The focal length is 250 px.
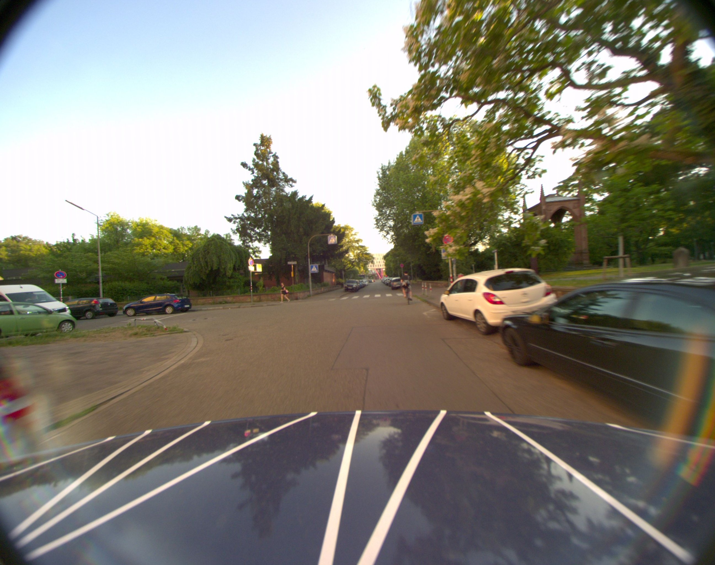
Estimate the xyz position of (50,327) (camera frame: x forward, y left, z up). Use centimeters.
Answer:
(1060, 1304, -178)

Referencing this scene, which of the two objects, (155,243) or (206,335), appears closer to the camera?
(206,335)

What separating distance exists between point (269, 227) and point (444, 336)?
24.5m

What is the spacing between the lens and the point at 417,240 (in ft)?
107

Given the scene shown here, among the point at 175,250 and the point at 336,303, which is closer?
the point at 336,303

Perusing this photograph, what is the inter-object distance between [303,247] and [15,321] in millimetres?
19269

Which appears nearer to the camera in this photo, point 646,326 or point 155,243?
point 646,326

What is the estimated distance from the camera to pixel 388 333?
7.65 meters

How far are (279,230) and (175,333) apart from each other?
21.4m

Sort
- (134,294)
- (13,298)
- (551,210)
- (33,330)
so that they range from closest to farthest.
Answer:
(33,330) → (13,298) → (134,294) → (551,210)

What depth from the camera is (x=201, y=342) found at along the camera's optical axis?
8.37m

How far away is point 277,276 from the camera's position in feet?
96.8

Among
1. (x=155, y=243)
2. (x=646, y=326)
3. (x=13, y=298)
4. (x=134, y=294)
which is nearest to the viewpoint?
(x=646, y=326)

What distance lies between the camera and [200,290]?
26.4m

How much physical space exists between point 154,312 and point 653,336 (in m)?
22.2

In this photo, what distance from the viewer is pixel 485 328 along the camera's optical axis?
5780 mm

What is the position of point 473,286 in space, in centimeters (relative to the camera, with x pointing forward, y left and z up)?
(646, -294, -2)

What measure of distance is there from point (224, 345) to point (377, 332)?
472 cm

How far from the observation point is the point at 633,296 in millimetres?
2601

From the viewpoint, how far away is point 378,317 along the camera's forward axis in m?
10.6

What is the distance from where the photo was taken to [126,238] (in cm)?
5990

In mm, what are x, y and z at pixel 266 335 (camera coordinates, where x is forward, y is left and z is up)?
(8584, 3148, -1695)

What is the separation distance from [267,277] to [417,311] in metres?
21.3
